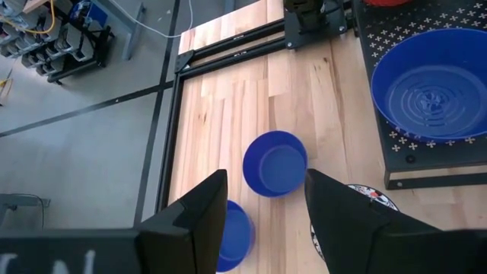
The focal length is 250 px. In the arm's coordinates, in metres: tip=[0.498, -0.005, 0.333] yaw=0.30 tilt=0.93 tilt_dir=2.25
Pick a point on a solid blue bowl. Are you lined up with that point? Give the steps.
Solid blue bowl: pixel (239, 230)
Going straight down, the gripper lands at: (350, 245)
Error right in the image ≈ -0.189 m
Error up in the image ≈ 0.032 m
Image right, in the arm's axes = (cos(yaw), sin(yaw)) = (cos(0.30), sin(0.30)) = (0.955, 0.296)
Image up, in the arm's axes = (-sin(yaw), cos(yaw)) = (-0.296, 0.955)
Move = error right × image right + error up × image up = -0.189 × (0.955, 0.296) + 0.032 × (-0.296, 0.955) = (-0.190, -0.025) m
New position = tip + move = (0.498, -0.005) + (-0.190, -0.025) = (0.308, -0.030) m
Length of the move = √((-0.190)² + (-0.025)²) = 0.192 m
Lined up (within 0.02 m)? 0.192 ≥ 0.02, so no
